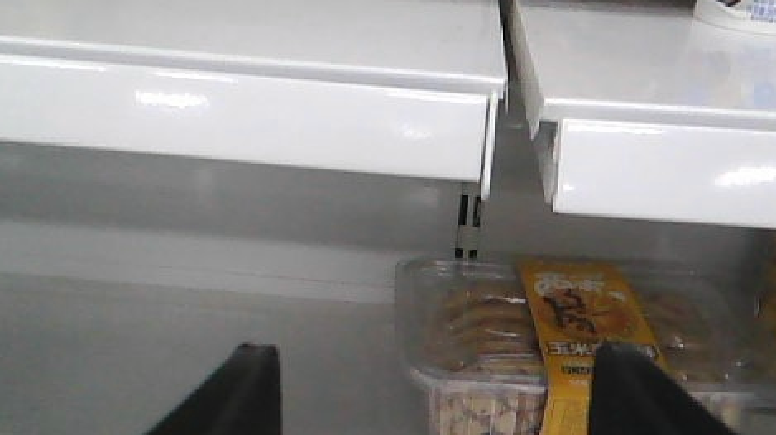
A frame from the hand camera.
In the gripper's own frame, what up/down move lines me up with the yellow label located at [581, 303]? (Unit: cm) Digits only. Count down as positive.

19.0

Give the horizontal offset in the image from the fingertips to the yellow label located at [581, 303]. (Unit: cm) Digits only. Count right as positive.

10.0

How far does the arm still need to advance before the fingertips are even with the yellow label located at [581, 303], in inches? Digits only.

14.9

